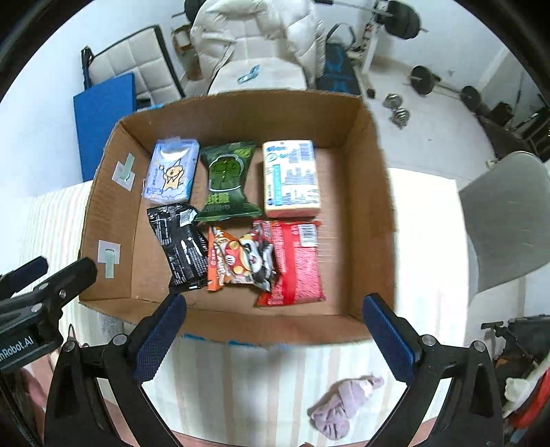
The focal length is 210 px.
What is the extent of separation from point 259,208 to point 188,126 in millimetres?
153

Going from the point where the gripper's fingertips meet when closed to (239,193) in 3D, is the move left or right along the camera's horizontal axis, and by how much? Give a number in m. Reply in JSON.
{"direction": "left", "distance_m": 0.040}

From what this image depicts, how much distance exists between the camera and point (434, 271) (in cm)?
25.7

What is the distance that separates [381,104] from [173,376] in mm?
1744

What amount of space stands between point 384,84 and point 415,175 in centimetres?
160.6

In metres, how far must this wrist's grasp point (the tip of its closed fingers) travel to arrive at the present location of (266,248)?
0.10

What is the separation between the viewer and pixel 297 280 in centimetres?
22.3

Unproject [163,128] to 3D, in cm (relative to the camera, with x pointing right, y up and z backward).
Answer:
(-15.6, 14.8, -24.5)

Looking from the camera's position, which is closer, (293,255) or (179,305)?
(179,305)

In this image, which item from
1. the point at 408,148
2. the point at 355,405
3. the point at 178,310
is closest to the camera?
the point at 178,310

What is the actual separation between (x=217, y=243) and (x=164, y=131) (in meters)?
0.18

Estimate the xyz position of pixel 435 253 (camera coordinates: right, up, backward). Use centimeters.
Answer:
(25.4, -3.3, -26.3)

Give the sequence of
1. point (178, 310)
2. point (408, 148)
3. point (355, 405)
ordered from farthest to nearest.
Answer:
point (408, 148) → point (355, 405) → point (178, 310)

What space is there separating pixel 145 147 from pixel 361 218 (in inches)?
13.11

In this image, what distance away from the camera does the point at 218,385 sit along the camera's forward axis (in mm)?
235

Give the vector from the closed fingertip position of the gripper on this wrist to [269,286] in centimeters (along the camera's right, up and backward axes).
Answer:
(-0.6, -2.0, -9.0)

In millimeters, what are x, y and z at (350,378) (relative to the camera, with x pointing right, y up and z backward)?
(108, -203, -232)

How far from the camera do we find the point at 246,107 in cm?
22.4

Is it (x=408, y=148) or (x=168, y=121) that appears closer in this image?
(x=168, y=121)

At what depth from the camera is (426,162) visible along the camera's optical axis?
1.08 meters

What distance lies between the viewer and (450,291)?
0.25 metres

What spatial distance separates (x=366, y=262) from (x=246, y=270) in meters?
0.13

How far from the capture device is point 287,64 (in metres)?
0.75

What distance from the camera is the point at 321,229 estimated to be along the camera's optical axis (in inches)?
10.62

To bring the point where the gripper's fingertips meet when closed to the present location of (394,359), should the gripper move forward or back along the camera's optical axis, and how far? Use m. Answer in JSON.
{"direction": "back", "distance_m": 0.064}

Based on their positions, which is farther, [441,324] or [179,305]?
[441,324]

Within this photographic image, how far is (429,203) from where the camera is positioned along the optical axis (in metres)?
0.28
